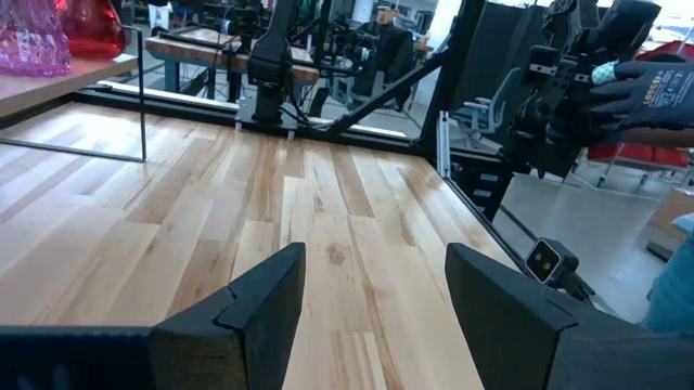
<question>Which way, up or down in the wrist camera picture, should the jaws move so they point straight at the red vase near (90, 21)? Reply in plain English.</question>
<answer>Up in the wrist-cam view.</answer>
<question>To center the pink vase near (35, 49) on the gripper's axis, what sideways and vertical motion is required? Report lengths in centimeters. Reply in plain English.</question>
<answer>Needs 27.0 centimetres to the left and 7.3 centimetres up to point at the pink vase near (35, 49).</answer>
<question>What direction, left or right, puts the gripper in line with the red vase near (90, 21)? Reply in plain English.</question>
<answer>I'd say left.</answer>
<question>Quick check: fingertips to the pink vase near (35, 49), along the approach axis, how far? Report lengths in centimeters. Reply in plain English.</question>
<answer>Close to 21.3 centimetres.</answer>
<question>What is the projected distance from the fingertips to the red vase near (90, 21) along the approach direction? Report lengths in centimeters. Reply in plain English.</question>
<answer>31.6 centimetres more.</answer>
